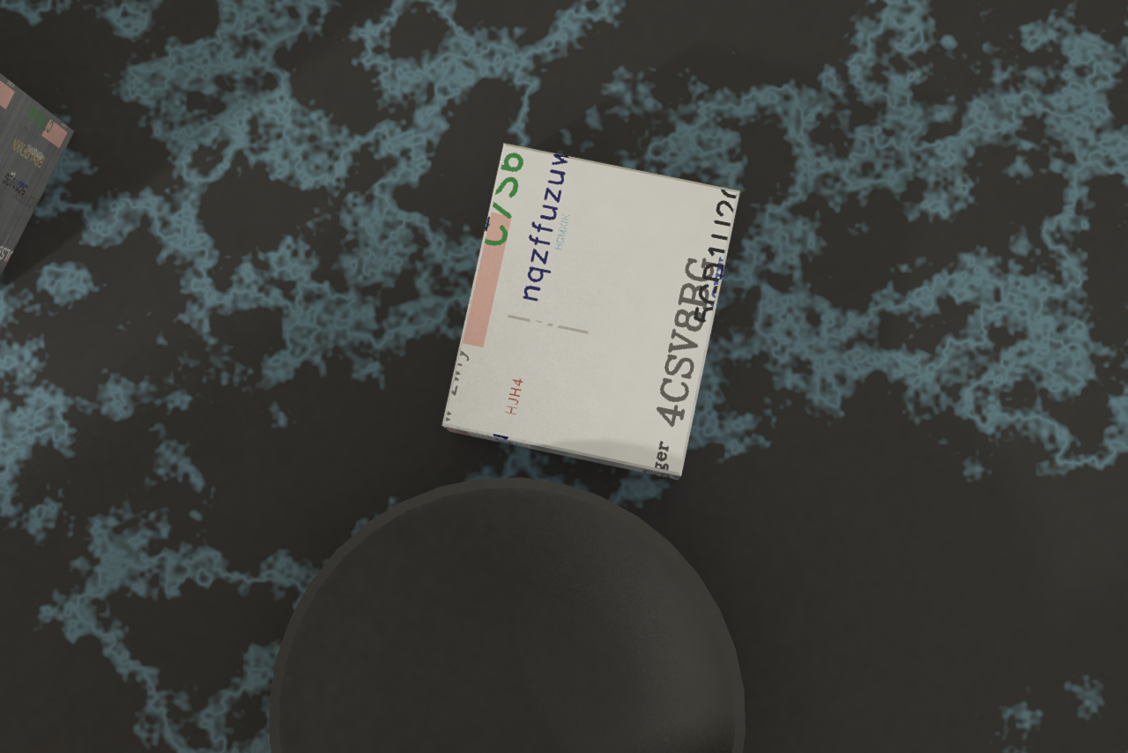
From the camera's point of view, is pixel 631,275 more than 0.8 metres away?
no
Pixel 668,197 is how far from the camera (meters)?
0.549
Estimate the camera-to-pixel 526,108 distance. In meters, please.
0.581
